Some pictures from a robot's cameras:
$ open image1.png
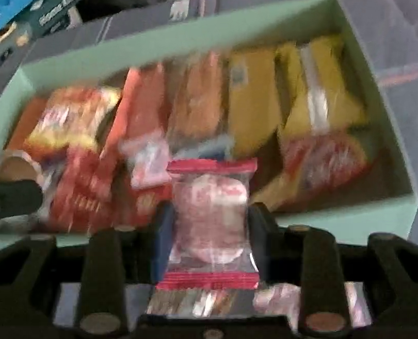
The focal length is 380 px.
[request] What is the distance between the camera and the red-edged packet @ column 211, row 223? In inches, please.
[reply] approximately 5 inches
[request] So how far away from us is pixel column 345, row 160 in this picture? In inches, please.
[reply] approximately 10 inches
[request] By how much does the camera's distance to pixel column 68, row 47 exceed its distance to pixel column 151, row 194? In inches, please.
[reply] approximately 10 inches
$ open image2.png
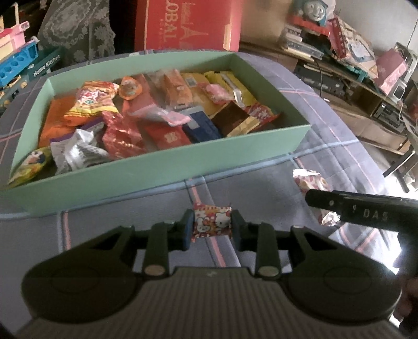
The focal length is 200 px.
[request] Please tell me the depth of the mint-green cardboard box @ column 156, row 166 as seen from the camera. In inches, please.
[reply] approximately 7 inches
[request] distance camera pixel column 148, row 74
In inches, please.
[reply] approximately 13 inches
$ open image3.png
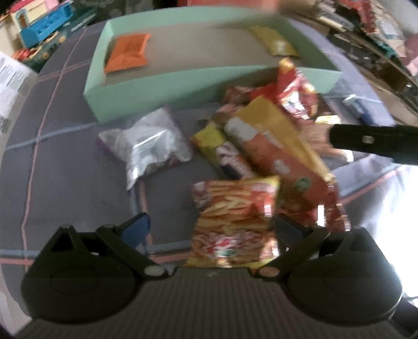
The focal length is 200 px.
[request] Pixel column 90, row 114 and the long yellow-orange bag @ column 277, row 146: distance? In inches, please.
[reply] approximately 9 inches
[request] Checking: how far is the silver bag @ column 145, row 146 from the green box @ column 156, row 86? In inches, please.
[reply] approximately 3 inches
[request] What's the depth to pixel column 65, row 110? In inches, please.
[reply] approximately 9 inches
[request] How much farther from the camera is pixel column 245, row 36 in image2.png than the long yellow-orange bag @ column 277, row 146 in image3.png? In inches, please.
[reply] 18 inches
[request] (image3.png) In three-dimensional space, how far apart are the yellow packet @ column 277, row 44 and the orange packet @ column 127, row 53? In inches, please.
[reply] approximately 11 inches
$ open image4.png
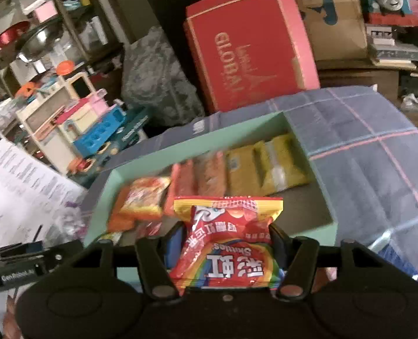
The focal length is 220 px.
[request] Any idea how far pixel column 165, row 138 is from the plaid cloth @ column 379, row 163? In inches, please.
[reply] approximately 20 inches
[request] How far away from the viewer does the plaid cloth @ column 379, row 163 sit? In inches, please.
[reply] approximately 10 inches
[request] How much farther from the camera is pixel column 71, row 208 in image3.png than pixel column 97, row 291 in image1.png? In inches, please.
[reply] 4 inches
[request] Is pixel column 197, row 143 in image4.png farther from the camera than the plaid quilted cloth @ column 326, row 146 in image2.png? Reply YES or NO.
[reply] YES
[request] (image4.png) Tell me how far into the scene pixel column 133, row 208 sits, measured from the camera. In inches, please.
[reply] approximately 14 inches
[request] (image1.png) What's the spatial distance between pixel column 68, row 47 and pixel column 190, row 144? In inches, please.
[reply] approximately 13 inches
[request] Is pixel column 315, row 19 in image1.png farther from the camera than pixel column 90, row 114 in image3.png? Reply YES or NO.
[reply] YES
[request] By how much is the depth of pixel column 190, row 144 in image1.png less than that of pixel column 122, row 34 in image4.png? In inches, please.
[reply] 33 inches
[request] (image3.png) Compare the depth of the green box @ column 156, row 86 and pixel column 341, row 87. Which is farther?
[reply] pixel column 341, row 87
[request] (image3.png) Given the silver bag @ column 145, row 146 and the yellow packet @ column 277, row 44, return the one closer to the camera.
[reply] the silver bag
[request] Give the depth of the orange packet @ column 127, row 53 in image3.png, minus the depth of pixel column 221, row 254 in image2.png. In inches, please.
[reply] 3 inches
